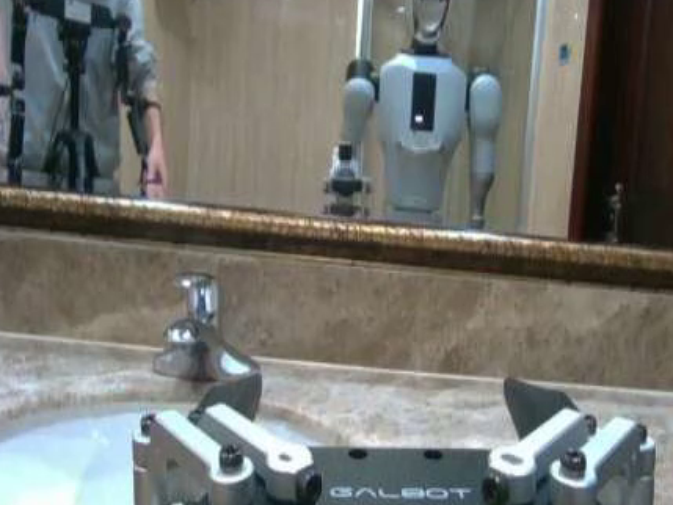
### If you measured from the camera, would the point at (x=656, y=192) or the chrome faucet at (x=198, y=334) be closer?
the chrome faucet at (x=198, y=334)

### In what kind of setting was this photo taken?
A bathroom, at a sink counter.

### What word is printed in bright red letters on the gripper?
The word is "GALBOT", but its letters are whitish, not red.

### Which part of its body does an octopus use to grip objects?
An octopus grips objects with the suckers on its arms.

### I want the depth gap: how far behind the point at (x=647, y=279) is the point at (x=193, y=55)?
~233.9 centimeters

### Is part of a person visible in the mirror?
Yes, on the left side.

